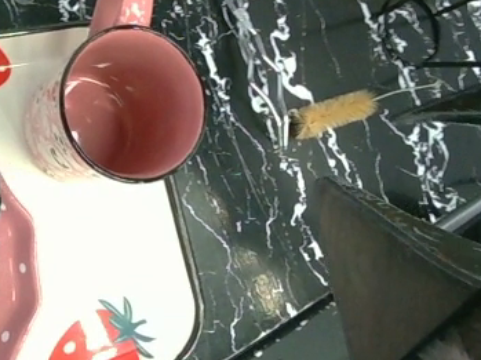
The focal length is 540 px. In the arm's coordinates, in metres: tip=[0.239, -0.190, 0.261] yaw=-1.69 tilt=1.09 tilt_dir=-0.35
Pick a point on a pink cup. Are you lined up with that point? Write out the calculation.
Pink cup: pixel (119, 116)
Spot straight below the gripper: (19, 196)
Offset right in the image ≈ 0.067 m
Offset up in the image ≈ 0.059 m
Image right, in the arm's axes = (cos(yaw), sin(yaw)) = (cos(-1.69), sin(-1.69)) = (-0.119, -0.993)
Image up, in the arm's axes = (-sin(yaw), cos(yaw)) = (0.993, -0.119)
Move = offset right · image right + offset up · image up = 0.067 · (-0.119, -0.993) + 0.059 · (0.993, -0.119) = (0.051, -0.074) m
Goal = tip + move = (0.239, -0.190) + (0.051, -0.074) = (0.290, -0.264) m
Distance to move = √(0.051² + (-0.074)²) = 0.090 m
Lined up (within 0.02 m)? 0.090 ≥ 0.02, so no
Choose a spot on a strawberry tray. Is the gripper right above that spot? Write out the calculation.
Strawberry tray: pixel (113, 316)
Spot straight below the gripper: (19, 196)
Offset right in the image ≈ 0.072 m
Offset up in the image ≈ -0.085 m
Image right, in the arm's axes = (cos(yaw), sin(yaw)) = (cos(-1.69), sin(-1.69)) = (-0.119, -0.993)
Image up, in the arm's axes = (-sin(yaw), cos(yaw)) = (0.993, -0.119)
Move = offset right · image right + offset up · image up = 0.072 · (-0.119, -0.993) + (-0.085) · (0.993, -0.119) = (-0.093, -0.061) m
Goal = tip + move = (0.239, -0.190) + (-0.093, -0.061) = (0.146, -0.251) m
Distance to move = √((-0.093)² + (-0.061)²) = 0.111 m
Lined up (within 0.02 m)? 0.111 ≥ 0.02, so no
